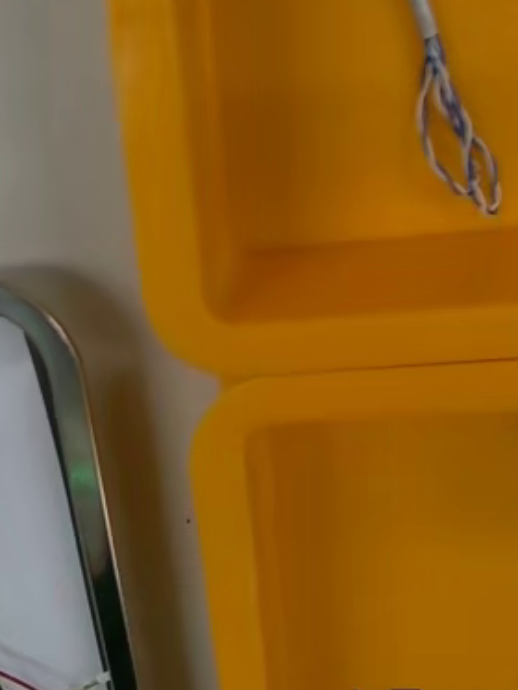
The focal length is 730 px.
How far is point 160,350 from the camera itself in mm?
271

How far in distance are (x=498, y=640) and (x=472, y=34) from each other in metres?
0.236

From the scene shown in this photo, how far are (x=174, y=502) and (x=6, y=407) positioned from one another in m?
0.077

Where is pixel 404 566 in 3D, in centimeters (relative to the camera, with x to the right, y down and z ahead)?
(5.8, 9.0, 30.0)

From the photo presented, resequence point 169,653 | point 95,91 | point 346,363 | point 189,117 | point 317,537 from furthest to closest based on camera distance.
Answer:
point 169,653, point 317,537, point 95,91, point 346,363, point 189,117

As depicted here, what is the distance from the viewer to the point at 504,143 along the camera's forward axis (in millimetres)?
241

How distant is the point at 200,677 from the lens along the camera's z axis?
32.8cm

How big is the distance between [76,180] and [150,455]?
0.110 metres

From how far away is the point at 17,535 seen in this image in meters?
0.296

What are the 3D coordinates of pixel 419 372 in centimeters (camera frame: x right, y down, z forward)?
(4.3, 0.8, 20.1)

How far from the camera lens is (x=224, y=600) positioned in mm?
228

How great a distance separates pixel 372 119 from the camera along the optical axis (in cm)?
23.9

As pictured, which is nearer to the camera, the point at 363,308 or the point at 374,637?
the point at 363,308

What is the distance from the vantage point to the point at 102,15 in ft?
0.756

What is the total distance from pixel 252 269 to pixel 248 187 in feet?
0.097

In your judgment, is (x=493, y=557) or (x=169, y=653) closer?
(x=493, y=557)

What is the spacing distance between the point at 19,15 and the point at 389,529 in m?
0.230

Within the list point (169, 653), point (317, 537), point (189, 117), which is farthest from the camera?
point (169, 653)

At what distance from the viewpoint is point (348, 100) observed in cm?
23.7

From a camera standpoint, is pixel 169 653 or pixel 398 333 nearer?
pixel 398 333

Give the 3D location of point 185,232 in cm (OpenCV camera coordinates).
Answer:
(-1.9, -2.9, 18.7)

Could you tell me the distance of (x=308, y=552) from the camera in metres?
0.299

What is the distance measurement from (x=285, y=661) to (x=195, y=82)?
243 mm
